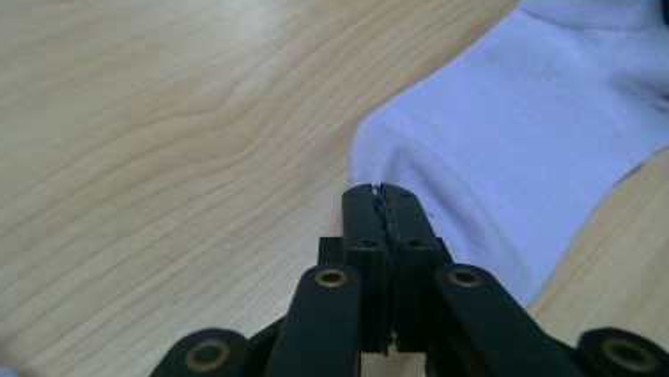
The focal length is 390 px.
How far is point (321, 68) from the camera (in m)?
0.180
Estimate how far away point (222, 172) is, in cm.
14.9
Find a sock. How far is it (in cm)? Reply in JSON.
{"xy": [514, 135], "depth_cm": 16.3}
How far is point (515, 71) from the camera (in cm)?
17.9
